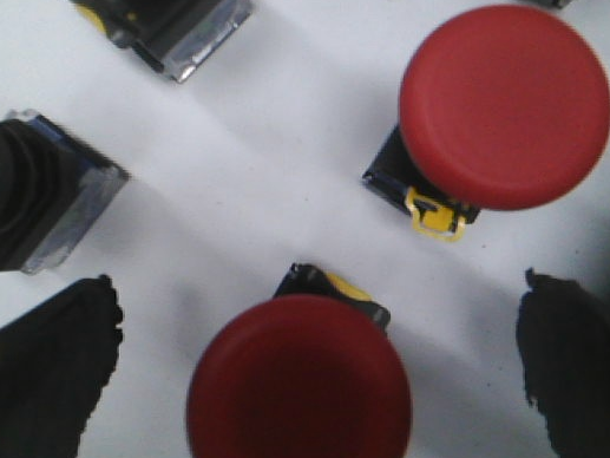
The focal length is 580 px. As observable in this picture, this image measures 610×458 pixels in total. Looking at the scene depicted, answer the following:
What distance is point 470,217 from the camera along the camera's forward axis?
0.459ft

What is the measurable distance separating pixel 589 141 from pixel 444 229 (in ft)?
0.147

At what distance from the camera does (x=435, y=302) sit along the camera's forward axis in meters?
0.174

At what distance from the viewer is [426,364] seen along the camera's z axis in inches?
6.82

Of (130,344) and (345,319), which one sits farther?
(130,344)

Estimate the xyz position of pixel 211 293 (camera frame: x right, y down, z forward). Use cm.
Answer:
(-2.8, 1.9, 17.5)

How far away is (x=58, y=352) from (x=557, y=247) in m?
0.142

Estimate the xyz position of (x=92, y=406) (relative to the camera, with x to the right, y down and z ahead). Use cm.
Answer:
(-3.3, 2.8, 9.5)

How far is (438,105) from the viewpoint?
10.1 cm

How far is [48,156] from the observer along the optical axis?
0.468ft

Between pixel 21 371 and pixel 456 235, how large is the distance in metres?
0.097

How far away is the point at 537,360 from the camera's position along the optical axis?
99 millimetres

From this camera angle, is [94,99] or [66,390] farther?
[94,99]

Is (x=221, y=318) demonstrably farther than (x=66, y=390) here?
Yes

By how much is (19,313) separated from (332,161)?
0.337ft

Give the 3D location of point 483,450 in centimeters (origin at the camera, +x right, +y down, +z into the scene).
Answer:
(5.1, 6.3, 17.2)

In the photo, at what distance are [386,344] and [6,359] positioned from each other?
0.058 meters

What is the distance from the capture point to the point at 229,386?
0.333 feet

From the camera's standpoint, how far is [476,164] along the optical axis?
3.97 inches

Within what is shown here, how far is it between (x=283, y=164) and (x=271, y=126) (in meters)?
0.012

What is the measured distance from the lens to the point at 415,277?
0.174m
